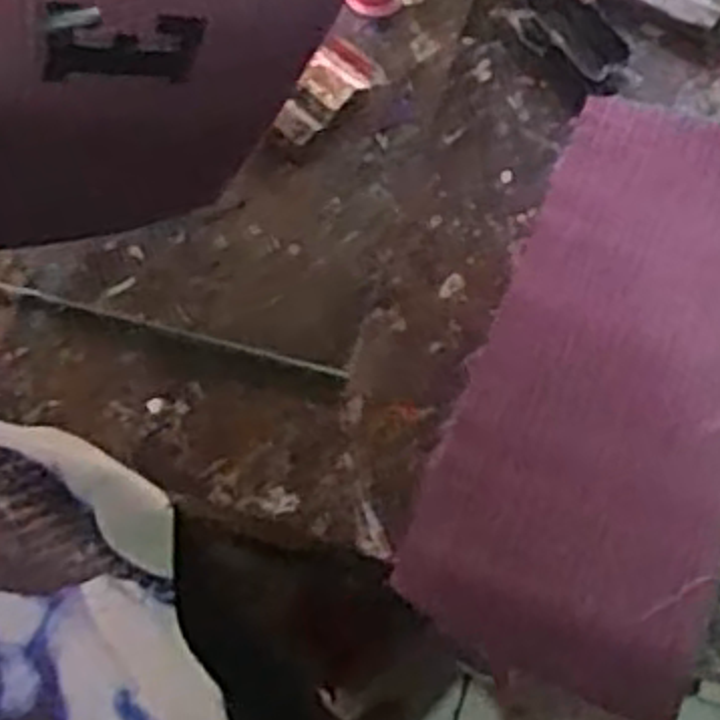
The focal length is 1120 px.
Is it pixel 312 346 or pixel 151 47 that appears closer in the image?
pixel 151 47

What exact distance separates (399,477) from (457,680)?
696 mm

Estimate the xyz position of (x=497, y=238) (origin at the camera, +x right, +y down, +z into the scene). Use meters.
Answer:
(0.120, -0.106, 0.971)

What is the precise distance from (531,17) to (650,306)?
1.011 ft

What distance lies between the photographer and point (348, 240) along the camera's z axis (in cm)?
99.9

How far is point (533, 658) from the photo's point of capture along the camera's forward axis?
84.8 cm

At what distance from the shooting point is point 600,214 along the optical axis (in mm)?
948

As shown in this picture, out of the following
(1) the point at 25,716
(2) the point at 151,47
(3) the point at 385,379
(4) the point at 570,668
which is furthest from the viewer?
(3) the point at 385,379

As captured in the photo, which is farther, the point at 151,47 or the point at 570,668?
the point at 570,668

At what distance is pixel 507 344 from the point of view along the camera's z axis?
3.031ft

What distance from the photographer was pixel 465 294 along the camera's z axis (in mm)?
960

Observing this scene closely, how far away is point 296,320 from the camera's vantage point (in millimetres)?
988

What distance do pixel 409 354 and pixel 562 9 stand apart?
0.360m

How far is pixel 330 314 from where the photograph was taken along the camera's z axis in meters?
0.984

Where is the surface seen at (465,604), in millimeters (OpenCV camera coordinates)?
(80, 180, 863)

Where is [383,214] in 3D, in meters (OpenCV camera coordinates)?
(0.020, -0.130, 1.002)

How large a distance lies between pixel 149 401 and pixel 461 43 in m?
0.430

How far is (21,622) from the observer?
371 mm

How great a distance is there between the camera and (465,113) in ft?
3.329

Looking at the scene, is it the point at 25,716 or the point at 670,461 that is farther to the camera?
the point at 670,461

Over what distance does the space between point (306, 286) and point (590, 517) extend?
0.318 m

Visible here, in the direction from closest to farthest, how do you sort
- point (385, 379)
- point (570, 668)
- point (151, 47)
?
point (151, 47) → point (570, 668) → point (385, 379)

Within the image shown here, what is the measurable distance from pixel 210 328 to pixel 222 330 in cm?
1.2
